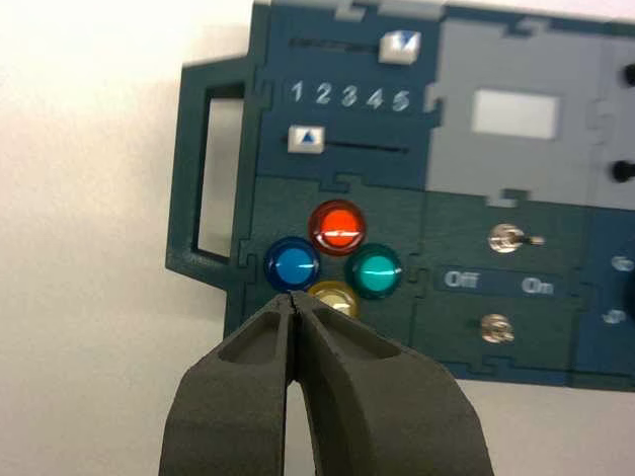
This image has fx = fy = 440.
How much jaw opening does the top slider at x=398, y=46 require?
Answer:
0.8 inches
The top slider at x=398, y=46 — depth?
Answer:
9.3 inches
